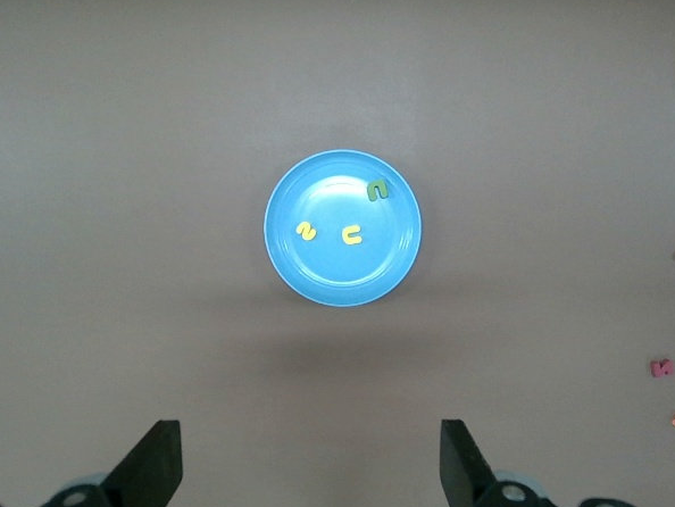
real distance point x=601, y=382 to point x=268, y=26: 647 millimeters
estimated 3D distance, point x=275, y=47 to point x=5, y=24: 339 millimeters
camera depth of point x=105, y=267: 592 millimeters
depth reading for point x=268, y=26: 551 millimeters
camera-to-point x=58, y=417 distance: 620 millimeters
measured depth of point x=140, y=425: 619 millimeters
